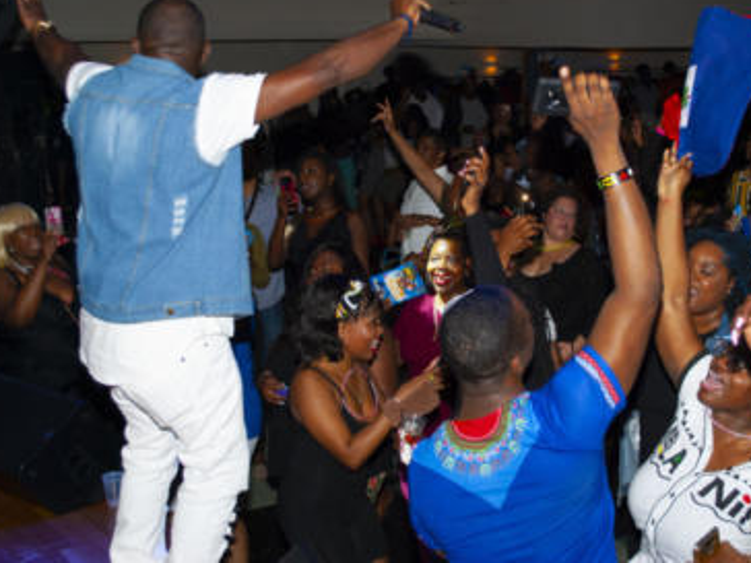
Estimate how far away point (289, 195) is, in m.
5.894
